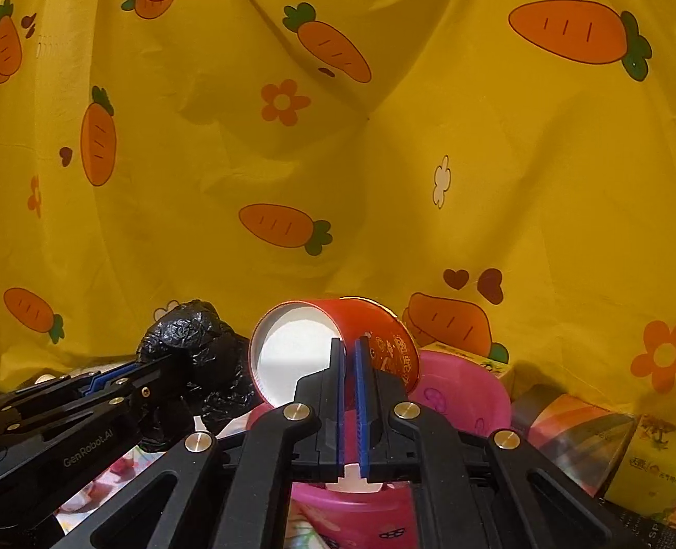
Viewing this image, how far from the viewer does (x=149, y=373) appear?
140mm

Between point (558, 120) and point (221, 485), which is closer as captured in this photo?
point (221, 485)

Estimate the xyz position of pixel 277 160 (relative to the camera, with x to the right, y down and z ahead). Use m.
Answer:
(-0.107, -0.200, 0.530)

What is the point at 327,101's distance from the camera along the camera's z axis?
488 mm

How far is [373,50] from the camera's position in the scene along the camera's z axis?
38.0 cm

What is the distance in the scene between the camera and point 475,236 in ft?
1.22

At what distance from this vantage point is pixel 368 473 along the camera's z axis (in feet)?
0.22

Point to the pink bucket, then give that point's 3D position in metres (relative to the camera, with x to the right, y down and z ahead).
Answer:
[464,389], at (0.136, 0.124, 0.311)

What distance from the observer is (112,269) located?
0.40 metres

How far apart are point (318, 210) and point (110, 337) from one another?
0.45m

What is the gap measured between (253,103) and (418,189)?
0.31 meters

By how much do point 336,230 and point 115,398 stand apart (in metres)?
0.52

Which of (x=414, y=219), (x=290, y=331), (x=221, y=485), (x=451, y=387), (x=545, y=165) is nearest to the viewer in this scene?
(x=221, y=485)

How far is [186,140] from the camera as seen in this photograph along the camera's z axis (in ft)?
1.62

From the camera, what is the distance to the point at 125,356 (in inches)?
19.18

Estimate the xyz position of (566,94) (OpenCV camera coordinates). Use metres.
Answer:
(0.224, -0.178, 0.217)

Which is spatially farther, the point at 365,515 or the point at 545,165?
the point at 545,165

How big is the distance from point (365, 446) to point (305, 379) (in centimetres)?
3.4
